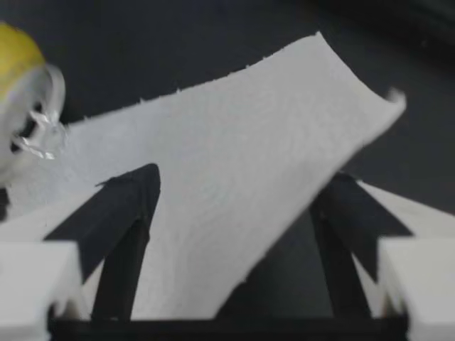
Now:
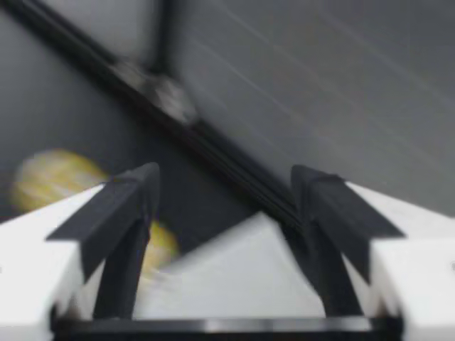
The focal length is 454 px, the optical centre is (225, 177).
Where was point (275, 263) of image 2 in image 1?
[301, 65]
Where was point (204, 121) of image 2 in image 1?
out of view
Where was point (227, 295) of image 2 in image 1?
[229, 138]
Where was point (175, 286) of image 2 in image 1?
[134, 144]
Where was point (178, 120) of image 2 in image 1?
out of view
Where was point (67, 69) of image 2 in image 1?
out of view
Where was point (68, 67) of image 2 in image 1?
out of view
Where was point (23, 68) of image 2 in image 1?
out of view
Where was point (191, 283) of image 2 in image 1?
[161, 132]
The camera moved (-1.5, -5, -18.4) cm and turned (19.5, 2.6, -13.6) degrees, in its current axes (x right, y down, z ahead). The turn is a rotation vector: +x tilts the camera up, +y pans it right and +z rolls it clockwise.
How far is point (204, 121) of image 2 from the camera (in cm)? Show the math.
Same point in image 1: out of view, so can't triangulate
Depth ≈ 50.5 cm
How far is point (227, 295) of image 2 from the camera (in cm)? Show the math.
Same point in image 1: (229, 138)
Lens distortion: small
Without the rotation = (229, 138) rotated by (-19.5, -2.6, 13.6) degrees = (199, 293)
Parallax in x = 199 - 227 = -28 px
Pixels from centre = 199 - 225 = -26 px
Depth = (focal length × move right - pixels from centre × move ahead) / parallax = (454 × (-1.5) - (-26) × (-18.4)) / (-28) = (-681 - 478.4) / (-28) = -1159.4 / (-28) = 41.4 cm
